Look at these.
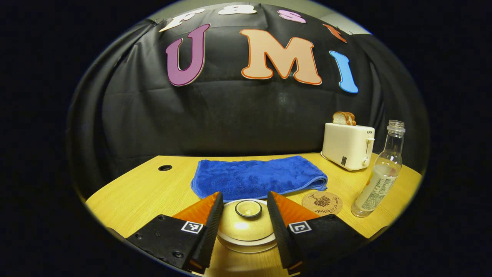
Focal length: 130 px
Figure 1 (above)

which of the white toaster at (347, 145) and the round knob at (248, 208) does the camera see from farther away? Farther: the white toaster
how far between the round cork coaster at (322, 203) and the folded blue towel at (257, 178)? My estimate is 15.4 cm.
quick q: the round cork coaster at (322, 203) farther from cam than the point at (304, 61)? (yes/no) No
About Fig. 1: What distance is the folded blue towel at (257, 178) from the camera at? The camera is 26.0 cm from the folded blue towel at (257, 178).
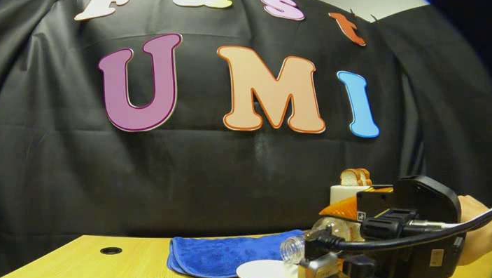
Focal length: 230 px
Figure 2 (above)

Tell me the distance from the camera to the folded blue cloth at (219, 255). It's roughly 34.8 cm from the lens.
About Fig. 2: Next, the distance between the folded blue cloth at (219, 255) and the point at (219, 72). 56.4 cm or so.
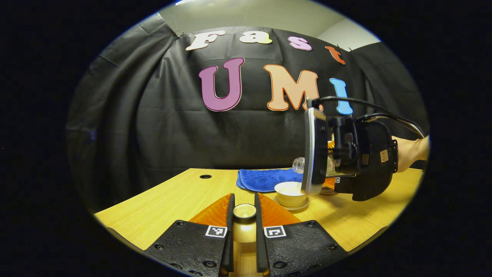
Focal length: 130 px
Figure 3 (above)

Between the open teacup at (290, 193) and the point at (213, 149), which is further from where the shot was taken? The point at (213, 149) lies farther out.
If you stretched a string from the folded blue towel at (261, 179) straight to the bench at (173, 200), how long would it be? That's roughly 28.8 cm.
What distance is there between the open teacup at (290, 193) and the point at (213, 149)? About 47.8 cm apart.
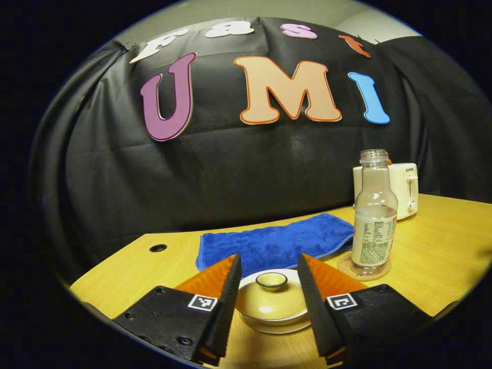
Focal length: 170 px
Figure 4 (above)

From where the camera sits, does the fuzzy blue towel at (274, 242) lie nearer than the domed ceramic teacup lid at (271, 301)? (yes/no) No
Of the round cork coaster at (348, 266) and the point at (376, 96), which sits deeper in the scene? The point at (376, 96) is more distant.
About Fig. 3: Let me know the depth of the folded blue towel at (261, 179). Depth: 39.4 cm.
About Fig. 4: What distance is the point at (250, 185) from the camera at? Roughly 48.6 cm from the viewpoint.
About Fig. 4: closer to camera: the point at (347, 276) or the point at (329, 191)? The nearer one is the point at (347, 276).
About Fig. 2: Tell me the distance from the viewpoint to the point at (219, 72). It's roughly 66.0 cm from the lens.
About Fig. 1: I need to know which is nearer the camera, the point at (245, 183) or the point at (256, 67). the point at (245, 183)
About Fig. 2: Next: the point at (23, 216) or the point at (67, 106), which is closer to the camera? The point at (23, 216) is the nearer one.
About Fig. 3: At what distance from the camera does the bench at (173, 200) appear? Maybe 25.4 cm.
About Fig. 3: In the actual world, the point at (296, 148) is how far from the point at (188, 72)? Approximately 80.5 cm.
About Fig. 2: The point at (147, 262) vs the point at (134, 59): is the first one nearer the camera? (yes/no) Yes
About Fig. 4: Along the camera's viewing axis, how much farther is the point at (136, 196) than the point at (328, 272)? 38.5 cm farther.
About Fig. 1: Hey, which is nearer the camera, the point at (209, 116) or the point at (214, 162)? It's the point at (214, 162).
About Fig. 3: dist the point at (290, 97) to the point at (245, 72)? Estimated: 28.7 cm.
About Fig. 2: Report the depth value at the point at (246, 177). Depth: 61.9 cm.
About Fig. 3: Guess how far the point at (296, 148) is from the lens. I'd estimate 61.3 cm.
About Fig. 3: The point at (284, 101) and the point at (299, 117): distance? About 12.5 cm.
